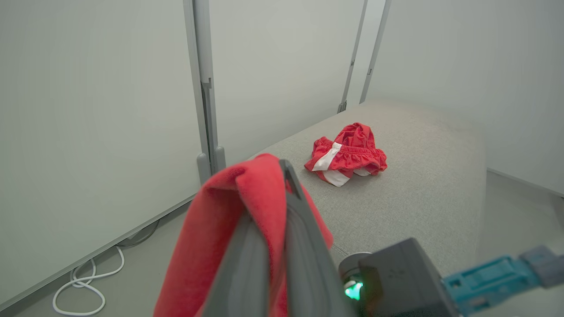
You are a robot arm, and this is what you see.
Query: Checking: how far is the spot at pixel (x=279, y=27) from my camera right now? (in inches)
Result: 32.6 inches
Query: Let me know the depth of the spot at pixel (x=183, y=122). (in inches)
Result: 27.1 inches
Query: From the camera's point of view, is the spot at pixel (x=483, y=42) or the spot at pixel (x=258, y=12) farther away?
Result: The spot at pixel (x=483, y=42)
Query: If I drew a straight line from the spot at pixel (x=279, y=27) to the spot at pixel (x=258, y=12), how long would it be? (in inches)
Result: 4.6 inches
